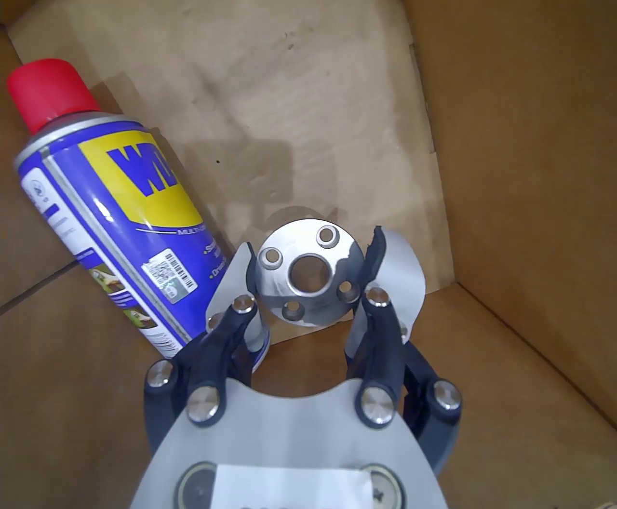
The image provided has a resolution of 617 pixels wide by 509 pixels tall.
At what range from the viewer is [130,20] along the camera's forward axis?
11.2cm

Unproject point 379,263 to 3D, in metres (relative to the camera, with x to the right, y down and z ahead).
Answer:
(0.029, 0.006, 0.086)

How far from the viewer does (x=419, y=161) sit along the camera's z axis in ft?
0.492

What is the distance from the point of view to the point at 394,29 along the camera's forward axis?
120 mm

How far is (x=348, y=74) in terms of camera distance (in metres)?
0.129

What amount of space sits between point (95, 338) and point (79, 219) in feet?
0.208

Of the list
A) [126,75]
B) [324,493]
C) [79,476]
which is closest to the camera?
[324,493]

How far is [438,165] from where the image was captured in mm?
151

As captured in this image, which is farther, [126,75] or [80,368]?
[126,75]

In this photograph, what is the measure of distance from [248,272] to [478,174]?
13.1 cm

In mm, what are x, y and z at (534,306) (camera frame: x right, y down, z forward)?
(125, 32, 114)

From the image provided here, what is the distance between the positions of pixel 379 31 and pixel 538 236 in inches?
5.32

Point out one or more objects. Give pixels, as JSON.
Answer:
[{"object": "round metal flange", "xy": [308, 276]}]

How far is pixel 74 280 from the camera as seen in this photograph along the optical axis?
11.3cm

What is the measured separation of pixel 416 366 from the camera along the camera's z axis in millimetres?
77

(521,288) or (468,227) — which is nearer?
(521,288)

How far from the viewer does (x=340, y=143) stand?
0.472 ft

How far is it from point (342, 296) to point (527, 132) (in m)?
0.103
